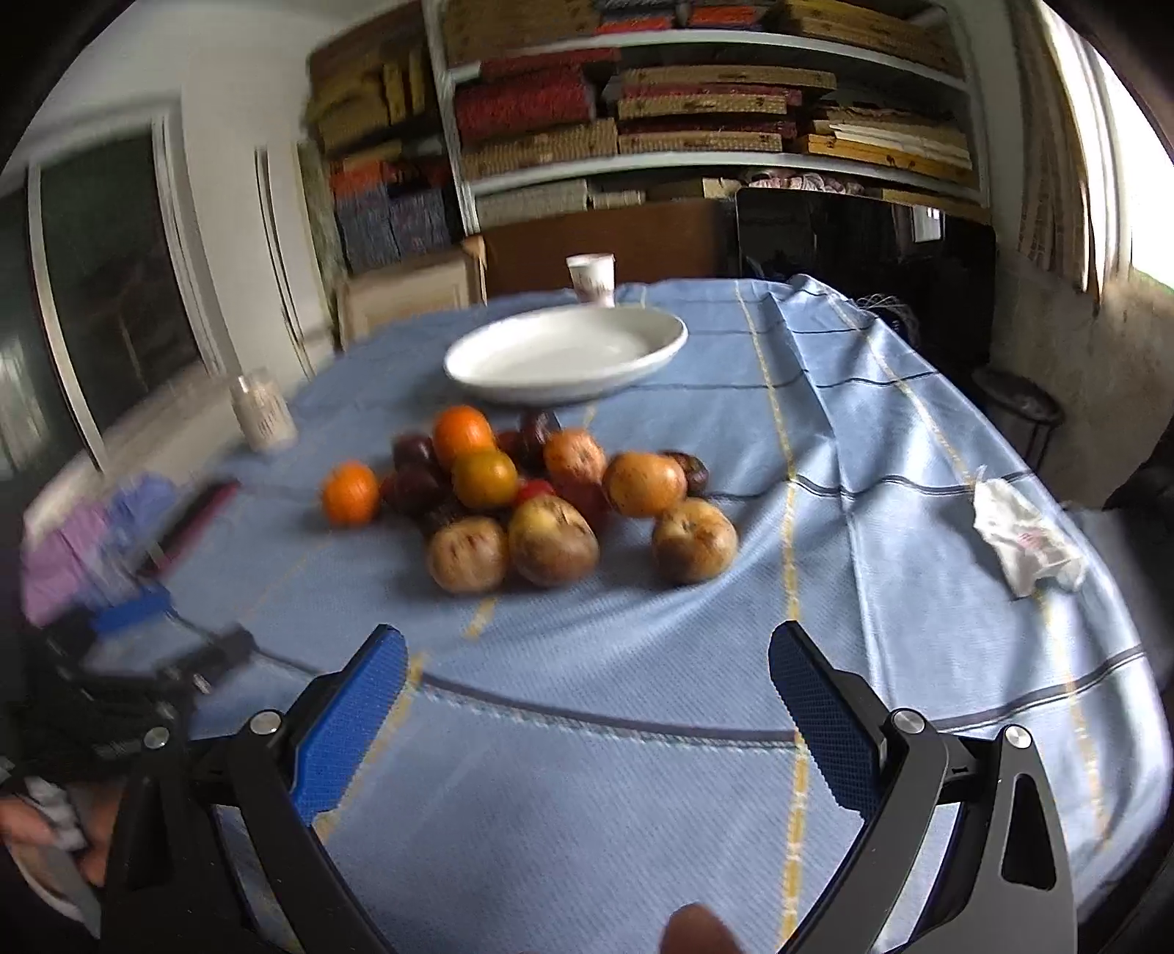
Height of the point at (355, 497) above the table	2 centimeters
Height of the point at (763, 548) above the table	0 centimeters
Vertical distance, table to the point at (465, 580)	2 centimeters
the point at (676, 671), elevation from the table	0 centimeters
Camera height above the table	17 centimeters
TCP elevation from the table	6 centimeters
